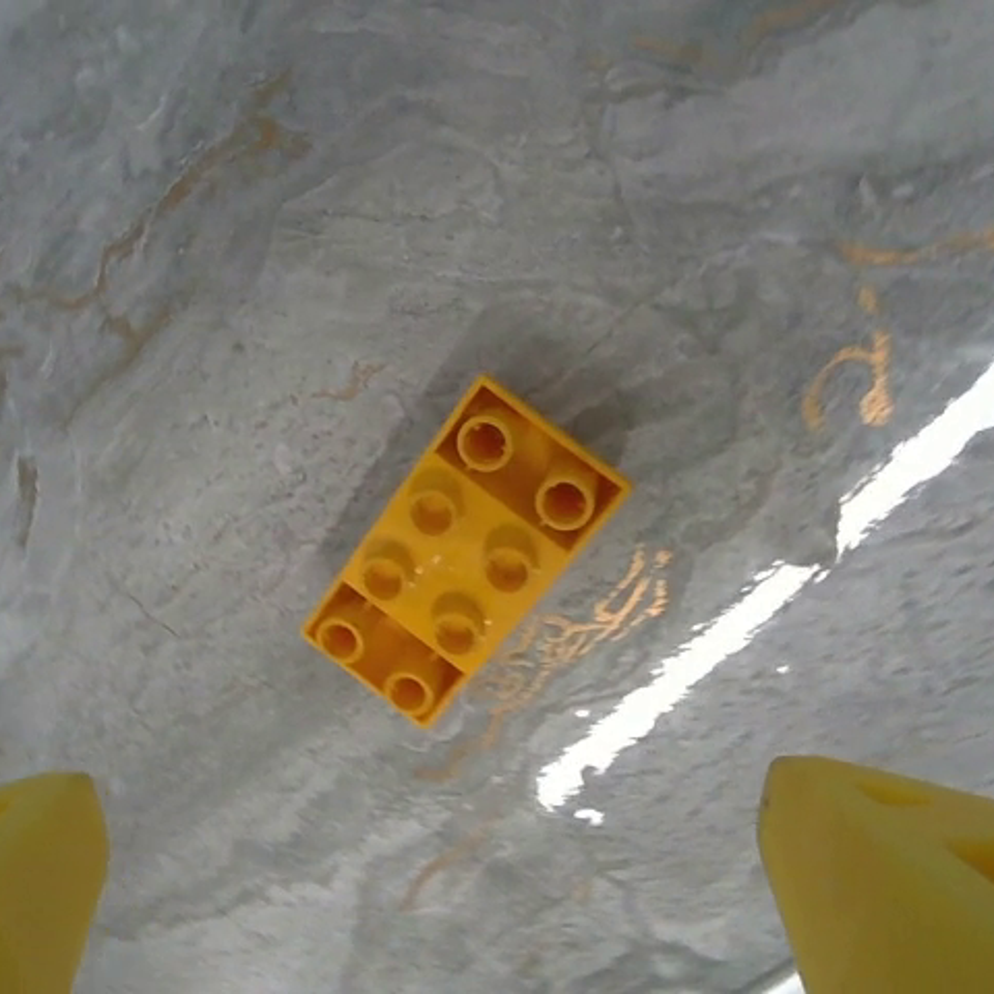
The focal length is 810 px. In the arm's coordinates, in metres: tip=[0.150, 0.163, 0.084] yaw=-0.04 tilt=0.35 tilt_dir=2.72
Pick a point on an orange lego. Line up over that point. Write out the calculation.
Orange lego: at (506, 498)
Going straight down, the gripper lands at: (529, 606)
Offset right in the picture ≈ -0.005 m
Offset up in the picture ≈ 0.019 m
Picture right, in the arm's axes = (cos(yaw), sin(yaw)) = (cos(-0.04), sin(-0.04)) = (0.999, -0.040)
Picture up, in the arm's axes = (-sin(yaw), cos(yaw)) = (0.040, 0.999)
Move = offset right * picture right + offset up * picture up = -0.005 * (0.999, -0.040) + 0.019 * (0.040, 0.999) = (-0.004, 0.019) m
New position = tip + move = (0.150, 0.163) + (-0.004, 0.019) = (0.146, 0.182) m
Length of the move = sqrt((-0.004)^2 + 0.019^2) = 0.019 m
Already lined up (within 0.02 m)? 0.019 < 0.02, so yes
